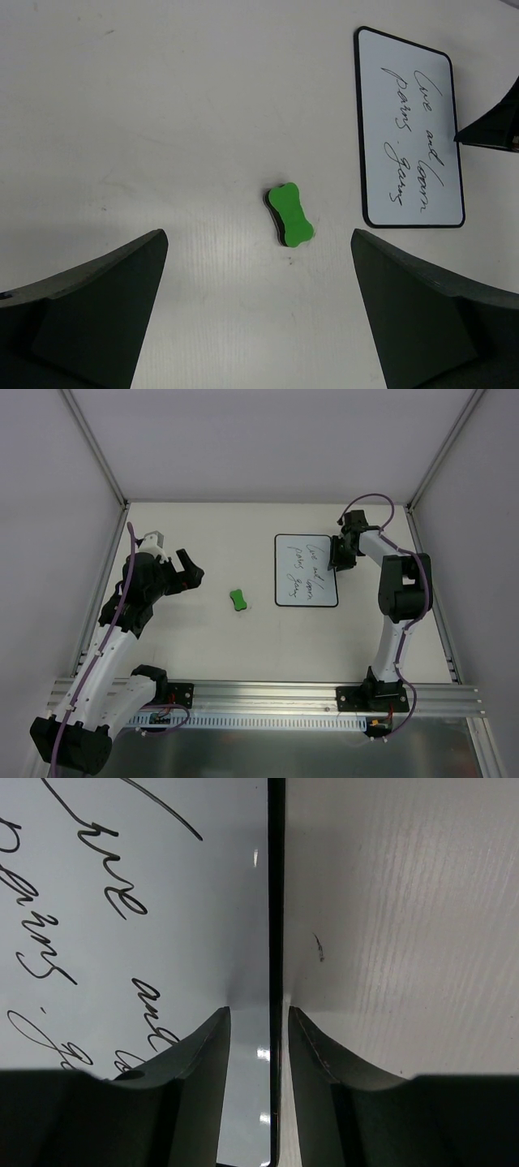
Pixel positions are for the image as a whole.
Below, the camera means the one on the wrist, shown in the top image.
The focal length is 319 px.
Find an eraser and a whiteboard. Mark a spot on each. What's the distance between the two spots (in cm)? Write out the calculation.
Eraser: at (289, 214), depth ≈ 36.7 cm
Whiteboard: at (410, 130), depth ≈ 48.0 cm
Offset across the image ≈ 22.8 cm
Depth offset = 48.0 - 36.7 = 11.3 cm
Straight-line distance = sqrt(offset across the image^2 + depth offset^2) = sqrt(22.8^2 + 11.3^2) = 25.4 cm
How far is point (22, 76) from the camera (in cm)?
28.5
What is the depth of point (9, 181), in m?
0.272
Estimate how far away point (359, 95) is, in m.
0.447
